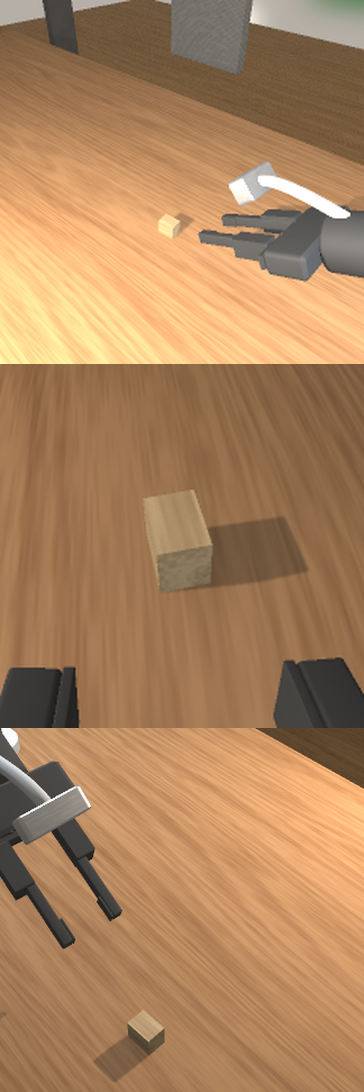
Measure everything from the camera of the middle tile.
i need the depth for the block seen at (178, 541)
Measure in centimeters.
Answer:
19.2 cm
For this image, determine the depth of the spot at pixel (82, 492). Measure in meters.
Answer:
0.245 m
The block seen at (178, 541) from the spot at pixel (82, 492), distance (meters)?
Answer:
0.074 m
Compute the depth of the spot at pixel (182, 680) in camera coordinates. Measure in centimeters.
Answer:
18.4 cm
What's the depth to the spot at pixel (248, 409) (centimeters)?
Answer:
28.2 cm
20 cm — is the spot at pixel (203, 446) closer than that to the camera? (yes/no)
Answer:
no
